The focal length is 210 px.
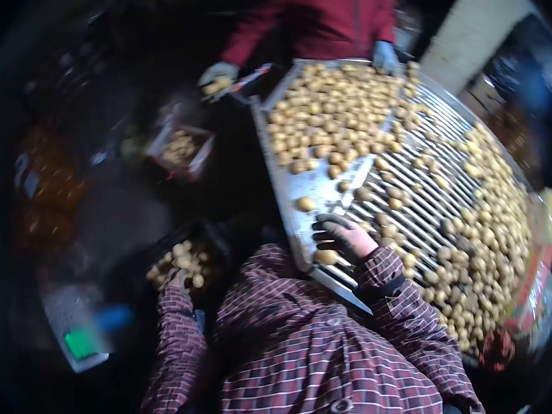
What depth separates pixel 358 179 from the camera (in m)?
0.609

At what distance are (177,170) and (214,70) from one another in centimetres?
46.9

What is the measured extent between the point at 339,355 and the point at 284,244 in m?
0.370

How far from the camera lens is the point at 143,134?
4.420 ft

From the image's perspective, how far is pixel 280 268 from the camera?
524 millimetres

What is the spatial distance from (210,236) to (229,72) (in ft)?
1.907

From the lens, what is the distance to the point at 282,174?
0.605 m

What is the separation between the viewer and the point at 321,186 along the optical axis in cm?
60.7

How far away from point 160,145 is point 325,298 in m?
0.933

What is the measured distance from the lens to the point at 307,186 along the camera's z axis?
609mm

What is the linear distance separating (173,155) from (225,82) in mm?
444

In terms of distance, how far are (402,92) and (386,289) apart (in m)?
0.768

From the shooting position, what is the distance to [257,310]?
41.5cm

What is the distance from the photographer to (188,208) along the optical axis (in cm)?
116.9

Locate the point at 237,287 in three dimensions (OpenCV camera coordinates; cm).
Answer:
(-9.5, 20.1, 49.5)

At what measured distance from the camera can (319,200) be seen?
598 millimetres

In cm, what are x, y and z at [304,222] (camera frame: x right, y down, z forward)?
(7.7, 4.1, 56.5)

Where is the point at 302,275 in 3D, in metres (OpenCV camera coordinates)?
(0.065, 0.172, 0.510)
